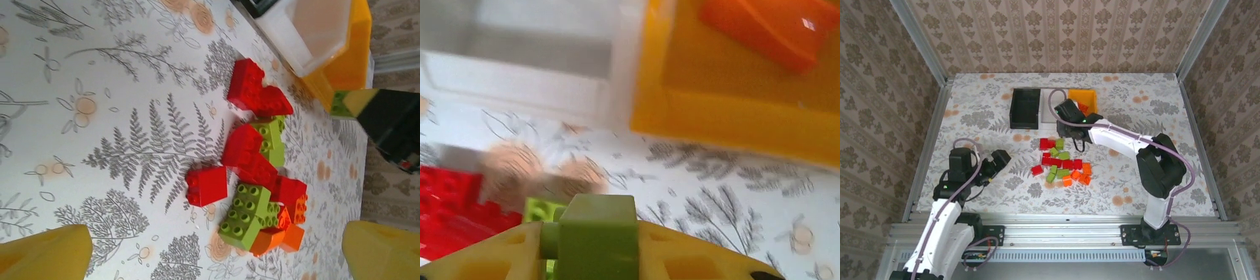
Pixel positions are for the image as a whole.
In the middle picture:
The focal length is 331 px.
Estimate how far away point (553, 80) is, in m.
0.156
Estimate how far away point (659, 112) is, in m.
0.148
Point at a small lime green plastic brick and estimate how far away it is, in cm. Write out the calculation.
Location: (598, 248)
Edge pixels: (556, 254), (638, 254)
Size in pixels = 638 - 556 = 82 px
Actual size ≈ 1.9 cm
Distance = focal length · actual size / size in pixels = 331 · 1.9 / 82 = 7.7 cm
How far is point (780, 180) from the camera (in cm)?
17.5
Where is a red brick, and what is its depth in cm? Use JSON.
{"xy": [450, 213], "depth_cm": 17.4}
